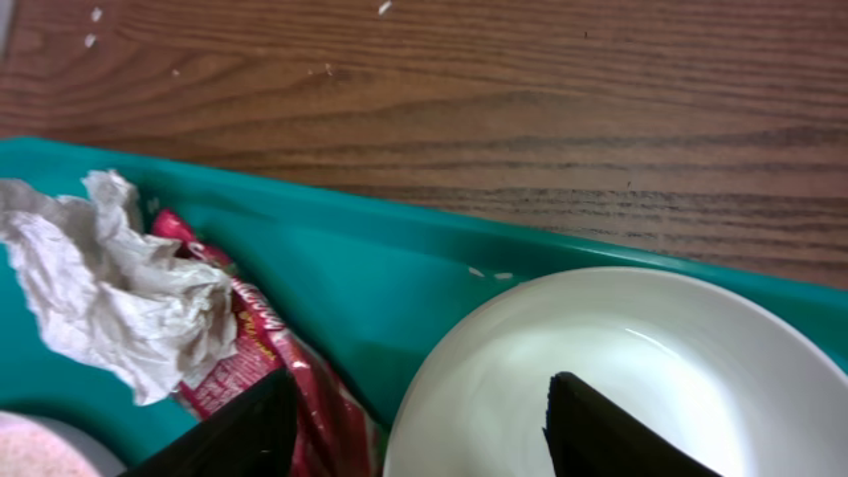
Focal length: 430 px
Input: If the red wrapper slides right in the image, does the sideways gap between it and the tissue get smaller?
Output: no
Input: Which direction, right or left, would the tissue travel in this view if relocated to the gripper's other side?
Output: right
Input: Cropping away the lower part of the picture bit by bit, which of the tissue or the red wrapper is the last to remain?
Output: the tissue
